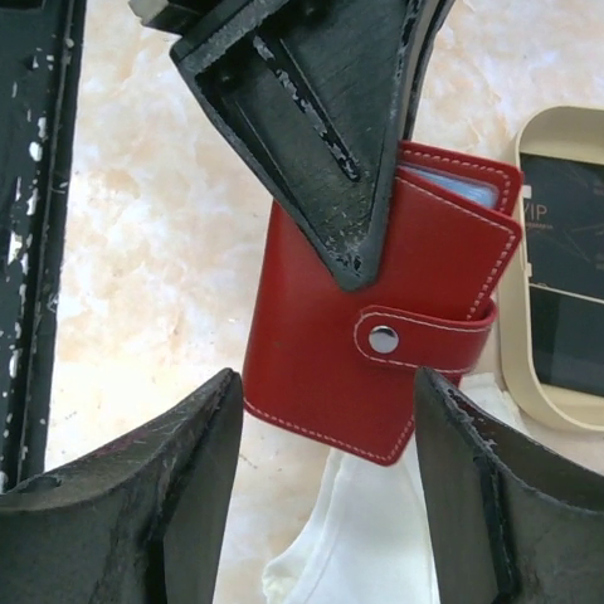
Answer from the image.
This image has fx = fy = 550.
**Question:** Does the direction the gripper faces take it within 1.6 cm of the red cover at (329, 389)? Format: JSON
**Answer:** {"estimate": false}

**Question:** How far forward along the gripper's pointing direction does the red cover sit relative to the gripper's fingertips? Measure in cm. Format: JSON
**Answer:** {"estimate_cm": 2.0}

